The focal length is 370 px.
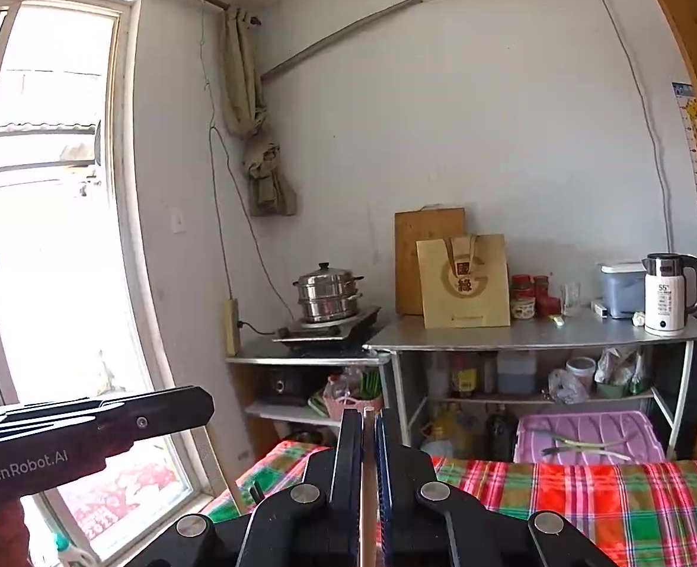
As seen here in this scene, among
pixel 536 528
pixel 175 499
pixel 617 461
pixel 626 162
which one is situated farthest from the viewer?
pixel 175 499

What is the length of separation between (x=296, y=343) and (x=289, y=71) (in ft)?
4.555

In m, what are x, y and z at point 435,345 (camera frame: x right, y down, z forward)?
(0.272, 0.192, 1.112)

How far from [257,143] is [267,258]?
575 mm

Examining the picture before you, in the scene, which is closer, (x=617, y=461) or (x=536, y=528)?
(x=536, y=528)

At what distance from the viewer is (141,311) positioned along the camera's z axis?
1.236m

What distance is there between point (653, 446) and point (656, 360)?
1.348 ft

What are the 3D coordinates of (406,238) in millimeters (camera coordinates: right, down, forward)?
(244, -195, 1539)

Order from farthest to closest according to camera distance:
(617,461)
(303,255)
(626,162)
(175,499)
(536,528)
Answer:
(303,255) → (175,499) → (626,162) → (617,461) → (536,528)

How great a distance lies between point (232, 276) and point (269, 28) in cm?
141.1

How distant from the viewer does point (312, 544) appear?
0.061 meters

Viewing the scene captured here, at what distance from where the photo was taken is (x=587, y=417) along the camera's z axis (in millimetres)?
1103

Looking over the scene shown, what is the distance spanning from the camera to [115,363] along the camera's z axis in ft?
6.999

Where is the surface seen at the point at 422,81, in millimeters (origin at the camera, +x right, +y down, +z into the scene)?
(316, -911, 1430)

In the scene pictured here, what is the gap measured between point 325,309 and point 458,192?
2.389ft

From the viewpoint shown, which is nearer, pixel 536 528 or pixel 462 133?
pixel 536 528

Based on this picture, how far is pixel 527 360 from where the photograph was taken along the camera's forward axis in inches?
50.02

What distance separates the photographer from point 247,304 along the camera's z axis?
1.610 metres

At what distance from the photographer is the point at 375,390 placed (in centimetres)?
125.6

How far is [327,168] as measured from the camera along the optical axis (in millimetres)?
1684

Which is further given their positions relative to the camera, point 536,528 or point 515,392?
point 515,392

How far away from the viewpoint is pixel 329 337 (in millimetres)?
1268

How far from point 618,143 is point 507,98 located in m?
0.500
